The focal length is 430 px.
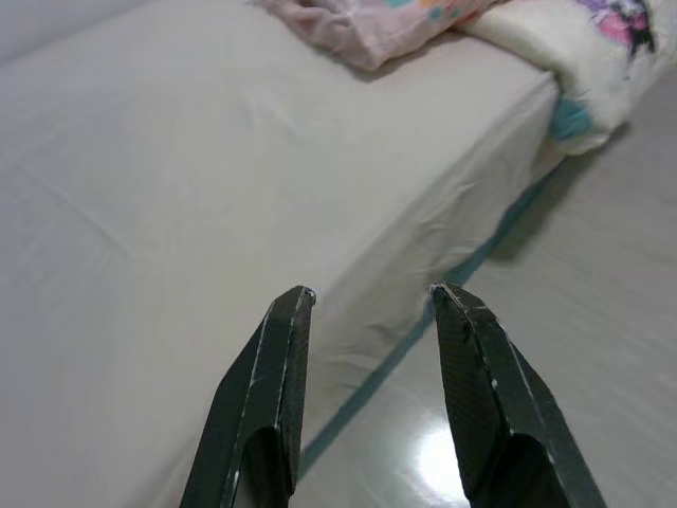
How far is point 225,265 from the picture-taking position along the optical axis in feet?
1.704

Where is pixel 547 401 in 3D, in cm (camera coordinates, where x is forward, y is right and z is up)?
(7.2, 3.5, -2.6)

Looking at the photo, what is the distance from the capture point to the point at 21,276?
0.546m

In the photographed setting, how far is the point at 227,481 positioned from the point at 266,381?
1.8cm

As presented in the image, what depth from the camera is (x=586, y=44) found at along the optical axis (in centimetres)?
75.2

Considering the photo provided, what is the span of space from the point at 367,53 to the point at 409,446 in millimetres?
699

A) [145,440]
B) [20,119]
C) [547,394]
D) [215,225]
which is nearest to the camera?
[547,394]

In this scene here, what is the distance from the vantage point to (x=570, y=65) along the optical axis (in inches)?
28.42

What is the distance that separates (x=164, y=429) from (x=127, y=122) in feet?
1.881

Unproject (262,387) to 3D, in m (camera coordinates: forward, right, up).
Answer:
(0.074, -0.013, -0.024)

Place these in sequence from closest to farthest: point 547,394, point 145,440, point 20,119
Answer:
point 547,394
point 145,440
point 20,119

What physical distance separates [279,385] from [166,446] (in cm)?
39.4

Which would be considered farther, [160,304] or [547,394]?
[160,304]

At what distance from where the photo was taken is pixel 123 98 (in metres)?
0.804

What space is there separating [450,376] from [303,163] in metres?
0.537

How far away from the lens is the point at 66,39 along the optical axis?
3.103ft

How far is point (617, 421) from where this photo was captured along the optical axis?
828mm

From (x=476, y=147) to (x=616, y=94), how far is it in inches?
13.73

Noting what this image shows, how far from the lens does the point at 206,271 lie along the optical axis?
1.695 feet

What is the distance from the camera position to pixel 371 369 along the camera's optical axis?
663 millimetres

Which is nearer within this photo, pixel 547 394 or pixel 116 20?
pixel 547 394

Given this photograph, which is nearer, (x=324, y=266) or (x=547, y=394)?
(x=547, y=394)

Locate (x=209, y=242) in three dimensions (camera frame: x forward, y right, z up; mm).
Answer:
(545, -165, 9)
